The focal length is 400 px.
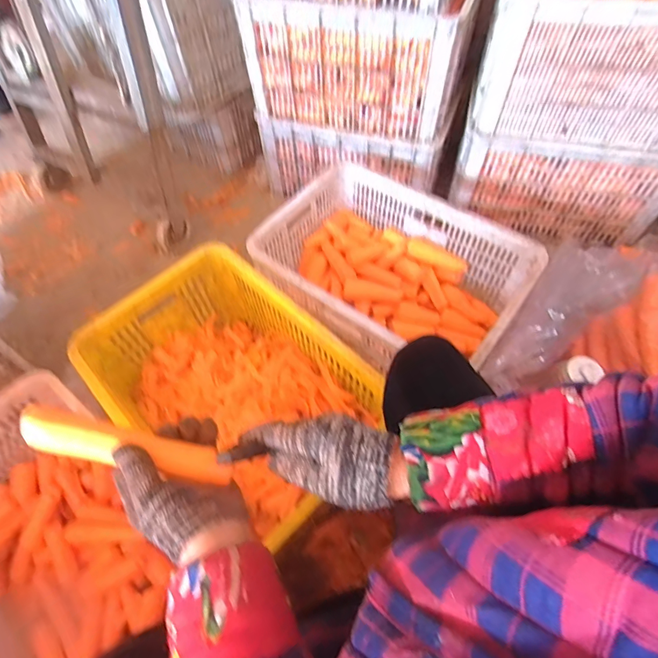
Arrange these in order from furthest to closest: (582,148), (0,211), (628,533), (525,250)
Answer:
(0,211) → (582,148) → (525,250) → (628,533)

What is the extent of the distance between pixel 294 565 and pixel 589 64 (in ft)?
3.798

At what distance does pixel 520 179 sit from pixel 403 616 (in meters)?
1.106

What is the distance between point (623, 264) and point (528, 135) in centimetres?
40.2

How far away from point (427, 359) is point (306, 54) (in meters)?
0.812

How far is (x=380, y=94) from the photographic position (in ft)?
3.218

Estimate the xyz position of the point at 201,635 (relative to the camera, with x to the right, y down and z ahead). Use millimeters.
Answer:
(-85, 202, 257)

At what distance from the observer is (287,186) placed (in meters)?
1.288

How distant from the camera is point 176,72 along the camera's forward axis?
102.9 cm

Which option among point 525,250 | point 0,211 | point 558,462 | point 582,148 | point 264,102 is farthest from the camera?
point 0,211

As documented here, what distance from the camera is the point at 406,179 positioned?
1.129m

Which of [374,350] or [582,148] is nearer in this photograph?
[374,350]

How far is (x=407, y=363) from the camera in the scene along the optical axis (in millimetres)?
565

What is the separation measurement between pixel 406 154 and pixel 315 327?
24.21 inches

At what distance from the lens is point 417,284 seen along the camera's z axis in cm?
99.0

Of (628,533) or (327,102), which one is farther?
(327,102)

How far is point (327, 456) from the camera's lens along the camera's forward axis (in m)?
0.314

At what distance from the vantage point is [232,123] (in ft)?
4.310

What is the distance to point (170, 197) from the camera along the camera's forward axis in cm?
111.3

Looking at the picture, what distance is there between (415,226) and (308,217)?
261 mm

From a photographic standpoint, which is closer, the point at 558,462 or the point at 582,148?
the point at 558,462

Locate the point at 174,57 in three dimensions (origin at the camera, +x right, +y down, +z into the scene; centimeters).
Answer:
(-38.0, -66.4, 100.0)

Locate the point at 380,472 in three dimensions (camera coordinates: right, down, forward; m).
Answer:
(0.039, 0.110, 0.308)
